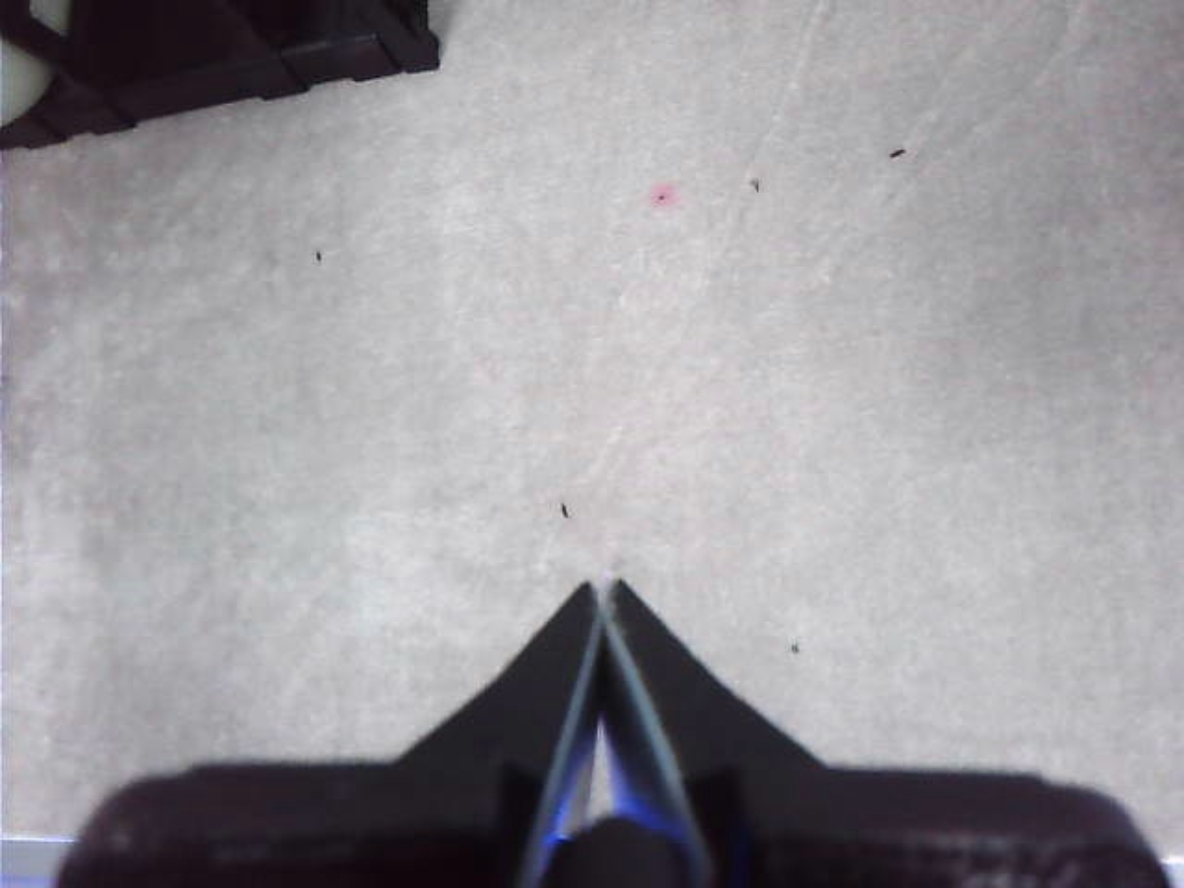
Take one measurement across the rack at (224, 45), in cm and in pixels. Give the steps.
Real span ~ 16.7 cm
Edges: (37, 74), (398, 74)
Apparent span = 398 - 37 = 361 px
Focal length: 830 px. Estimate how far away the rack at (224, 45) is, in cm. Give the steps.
Distance from the camera = focal length * real span / apparent span = 830 * 16.7 / 361 = 38.4 cm
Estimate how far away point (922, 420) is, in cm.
30.0
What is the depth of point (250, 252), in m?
0.387
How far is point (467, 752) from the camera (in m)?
0.080
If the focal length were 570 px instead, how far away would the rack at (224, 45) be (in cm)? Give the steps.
Distance from the camera = focal length * real span / apparent span = 570 * 16.7 / 361 = 26.4 cm
